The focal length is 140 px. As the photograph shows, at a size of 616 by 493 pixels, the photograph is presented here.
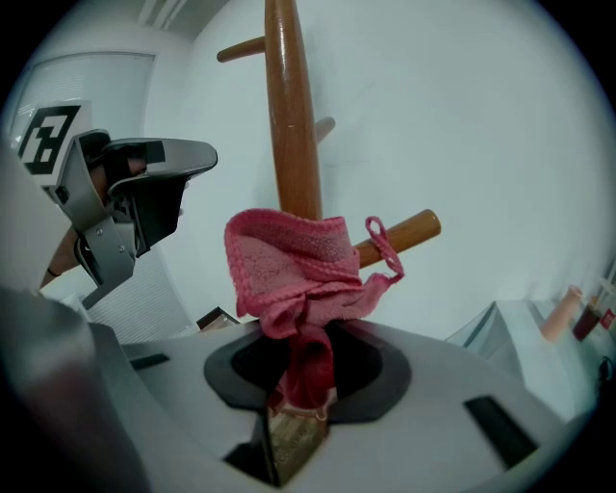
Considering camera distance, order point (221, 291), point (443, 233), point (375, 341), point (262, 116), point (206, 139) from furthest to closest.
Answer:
point (221, 291)
point (206, 139)
point (262, 116)
point (443, 233)
point (375, 341)

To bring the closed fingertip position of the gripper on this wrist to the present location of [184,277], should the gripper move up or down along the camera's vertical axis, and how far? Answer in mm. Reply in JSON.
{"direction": "down", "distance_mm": 173}

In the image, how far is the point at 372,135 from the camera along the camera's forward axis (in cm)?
26.2

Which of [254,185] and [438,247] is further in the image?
[254,185]

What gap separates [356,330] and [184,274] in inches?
49.91

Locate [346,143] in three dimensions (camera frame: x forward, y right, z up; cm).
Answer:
(29.6, 8.7, 24.7)

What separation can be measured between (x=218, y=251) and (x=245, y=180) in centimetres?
43.1

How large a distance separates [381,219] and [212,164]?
0.342 m

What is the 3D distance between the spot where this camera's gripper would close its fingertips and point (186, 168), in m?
0.164

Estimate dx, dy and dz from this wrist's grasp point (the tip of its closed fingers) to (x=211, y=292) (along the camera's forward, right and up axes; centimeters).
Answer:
(80.7, -71.1, -26.8)

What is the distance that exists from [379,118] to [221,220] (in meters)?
0.684

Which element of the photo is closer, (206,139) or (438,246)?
(438,246)

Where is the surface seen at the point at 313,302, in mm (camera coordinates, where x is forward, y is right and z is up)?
(95, 2, -37)

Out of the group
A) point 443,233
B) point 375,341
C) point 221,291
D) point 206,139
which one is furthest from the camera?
point 221,291

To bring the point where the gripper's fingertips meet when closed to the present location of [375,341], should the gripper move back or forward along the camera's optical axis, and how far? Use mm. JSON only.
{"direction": "back", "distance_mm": 45}

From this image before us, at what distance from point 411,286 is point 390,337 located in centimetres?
36.9

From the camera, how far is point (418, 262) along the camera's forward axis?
31.3 centimetres

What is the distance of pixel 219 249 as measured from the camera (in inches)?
27.10

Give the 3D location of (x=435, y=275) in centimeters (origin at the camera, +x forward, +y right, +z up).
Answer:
(30.2, 32.0, -7.1)

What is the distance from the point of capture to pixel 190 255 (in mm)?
879

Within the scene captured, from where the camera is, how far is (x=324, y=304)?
0.312ft

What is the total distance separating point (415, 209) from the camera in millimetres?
281

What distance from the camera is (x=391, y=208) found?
0.306 m

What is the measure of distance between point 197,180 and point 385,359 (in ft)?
2.960

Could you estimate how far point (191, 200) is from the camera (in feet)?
2.225

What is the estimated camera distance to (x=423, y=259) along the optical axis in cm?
30.5

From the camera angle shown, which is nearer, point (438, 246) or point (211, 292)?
point (438, 246)
